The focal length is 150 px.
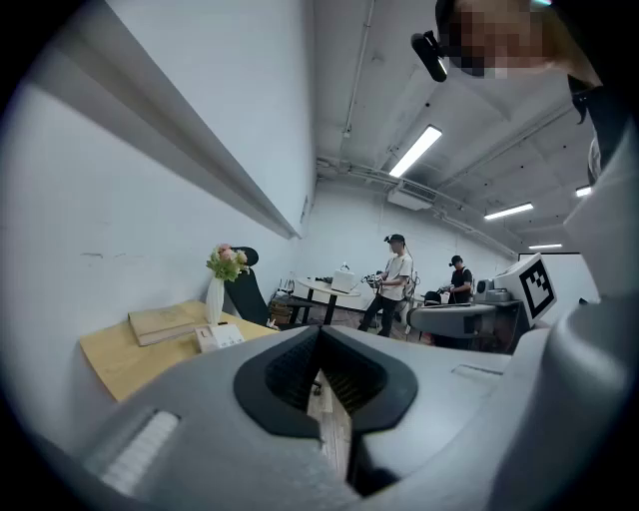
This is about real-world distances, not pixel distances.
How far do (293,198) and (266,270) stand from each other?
102.8 centimetres

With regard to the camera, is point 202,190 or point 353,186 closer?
point 202,190

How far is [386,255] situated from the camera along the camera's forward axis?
3.56 metres

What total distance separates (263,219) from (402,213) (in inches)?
143.24

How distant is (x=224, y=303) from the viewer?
103.3 centimetres

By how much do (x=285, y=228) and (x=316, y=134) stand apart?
5.805ft

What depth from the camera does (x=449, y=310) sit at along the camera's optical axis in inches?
4.88

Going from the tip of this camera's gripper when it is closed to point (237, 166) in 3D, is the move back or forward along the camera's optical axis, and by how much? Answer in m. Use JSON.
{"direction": "forward", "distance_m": 0.540}

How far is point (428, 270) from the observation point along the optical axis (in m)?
3.51

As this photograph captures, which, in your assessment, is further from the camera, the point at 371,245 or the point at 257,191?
the point at 371,245

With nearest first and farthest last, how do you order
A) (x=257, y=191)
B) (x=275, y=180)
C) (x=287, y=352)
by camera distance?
(x=287, y=352) → (x=257, y=191) → (x=275, y=180)

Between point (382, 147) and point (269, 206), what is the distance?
7.858 feet

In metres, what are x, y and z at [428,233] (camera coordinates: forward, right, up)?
(3.586, 3.032, 0.558)

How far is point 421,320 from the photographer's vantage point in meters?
0.14

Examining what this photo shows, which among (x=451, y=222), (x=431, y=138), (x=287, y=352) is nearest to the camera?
(x=287, y=352)

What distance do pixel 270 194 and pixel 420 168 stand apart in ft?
10.54

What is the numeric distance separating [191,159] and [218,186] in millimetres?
245

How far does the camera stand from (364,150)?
2.50 metres

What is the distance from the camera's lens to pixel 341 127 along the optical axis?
1.98m

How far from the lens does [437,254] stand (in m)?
3.53

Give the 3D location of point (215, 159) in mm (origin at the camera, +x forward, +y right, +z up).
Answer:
(591, -517, 471)

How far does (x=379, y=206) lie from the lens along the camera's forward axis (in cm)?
367.9

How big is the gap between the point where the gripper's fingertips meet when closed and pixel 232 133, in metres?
0.78

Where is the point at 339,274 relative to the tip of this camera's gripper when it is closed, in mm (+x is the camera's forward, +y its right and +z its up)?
(1851, 273, -235)

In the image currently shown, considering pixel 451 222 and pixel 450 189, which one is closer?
pixel 450 189

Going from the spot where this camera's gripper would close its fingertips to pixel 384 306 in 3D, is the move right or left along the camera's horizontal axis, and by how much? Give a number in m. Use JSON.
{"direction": "right", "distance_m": 0.903}

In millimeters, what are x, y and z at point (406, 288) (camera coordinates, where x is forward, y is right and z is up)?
(1806, 1172, -476)
